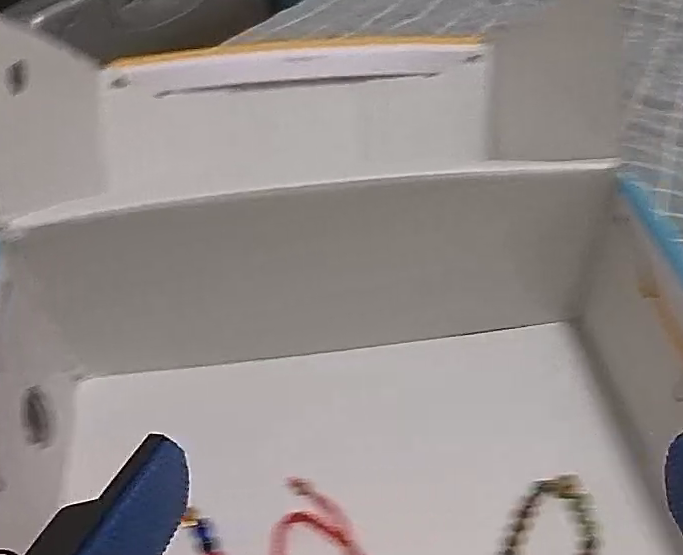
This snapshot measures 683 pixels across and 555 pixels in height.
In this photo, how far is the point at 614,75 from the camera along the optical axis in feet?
1.001

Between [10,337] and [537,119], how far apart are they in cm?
37.2

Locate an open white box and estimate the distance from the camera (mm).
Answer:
(330, 269), 329 mm

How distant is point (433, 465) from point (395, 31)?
62.7 centimetres

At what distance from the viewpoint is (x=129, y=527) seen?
90 mm

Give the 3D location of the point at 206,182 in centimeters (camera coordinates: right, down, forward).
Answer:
(-11.5, -7.9, 50.7)

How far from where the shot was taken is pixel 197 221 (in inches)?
11.77

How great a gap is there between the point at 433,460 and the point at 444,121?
31.1 cm

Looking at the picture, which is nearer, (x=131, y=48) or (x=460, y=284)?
(x=460, y=284)

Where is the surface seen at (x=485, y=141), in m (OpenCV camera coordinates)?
(0.125, -0.120, 0.521)

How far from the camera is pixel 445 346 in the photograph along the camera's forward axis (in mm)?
372

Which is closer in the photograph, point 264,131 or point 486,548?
point 486,548

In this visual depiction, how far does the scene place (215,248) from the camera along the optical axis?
31.1cm

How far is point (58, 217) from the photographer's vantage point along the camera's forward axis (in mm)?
289

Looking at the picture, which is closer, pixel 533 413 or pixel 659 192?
pixel 533 413

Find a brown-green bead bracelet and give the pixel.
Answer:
[554,546]

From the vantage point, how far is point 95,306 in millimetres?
326

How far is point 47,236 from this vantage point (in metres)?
0.291

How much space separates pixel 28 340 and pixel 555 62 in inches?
14.64
